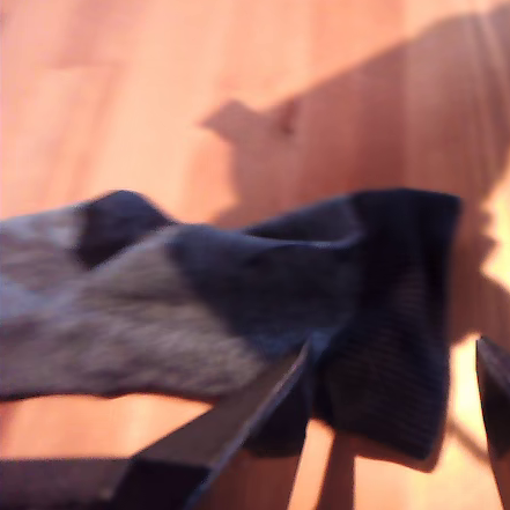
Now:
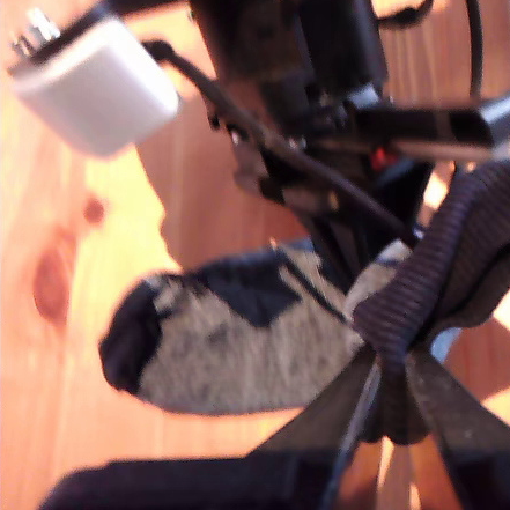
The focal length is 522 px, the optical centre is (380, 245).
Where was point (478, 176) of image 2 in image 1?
moved
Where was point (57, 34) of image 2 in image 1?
moved
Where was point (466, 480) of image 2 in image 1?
on the gripper
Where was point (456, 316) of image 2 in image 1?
moved
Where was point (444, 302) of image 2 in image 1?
moved
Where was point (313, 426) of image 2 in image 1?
on the gripper
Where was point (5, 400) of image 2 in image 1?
out of view
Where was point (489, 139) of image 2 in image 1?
moved
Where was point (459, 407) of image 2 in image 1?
on the gripper
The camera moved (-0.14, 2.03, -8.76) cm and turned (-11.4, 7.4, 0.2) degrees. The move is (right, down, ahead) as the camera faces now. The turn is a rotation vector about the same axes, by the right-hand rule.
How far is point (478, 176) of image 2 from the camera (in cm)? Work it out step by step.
Same point in image 1: it moved, so can't triangulate
Depth ≈ 13.0 cm
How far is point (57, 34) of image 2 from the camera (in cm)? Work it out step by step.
Same point in image 1: it moved, so can't triangulate
Depth ≈ 12.7 cm
